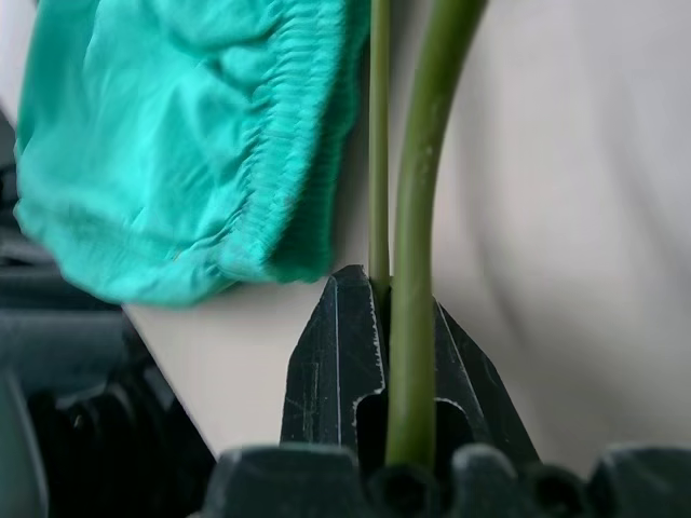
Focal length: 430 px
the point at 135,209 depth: 7.2 inches.
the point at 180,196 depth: 6.1 inches.
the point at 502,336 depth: 4.1 inches.
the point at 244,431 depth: 6.0 inches.
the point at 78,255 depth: 8.6 inches.
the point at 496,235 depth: 4.2 inches.
